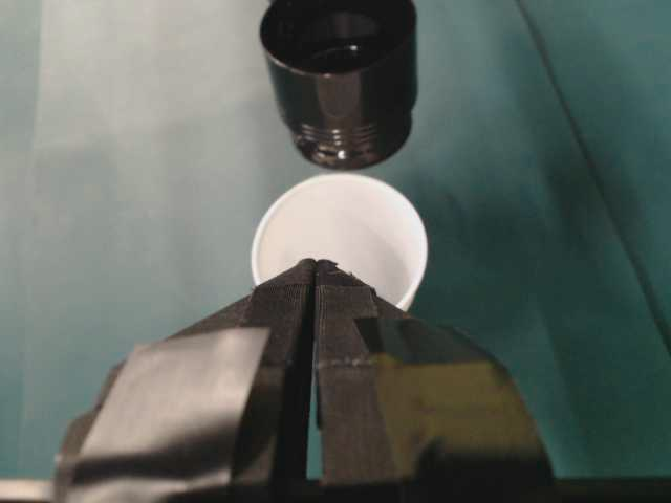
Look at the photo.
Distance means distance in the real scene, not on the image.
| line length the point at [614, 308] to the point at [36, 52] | 17.3in |
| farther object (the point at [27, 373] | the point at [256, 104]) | The point at [256, 104] |
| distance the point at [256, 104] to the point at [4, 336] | 8.2in |
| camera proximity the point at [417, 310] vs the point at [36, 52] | The point at [417, 310] |
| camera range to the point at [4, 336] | 14.9in |
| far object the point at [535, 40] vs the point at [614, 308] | The point at [535, 40] |
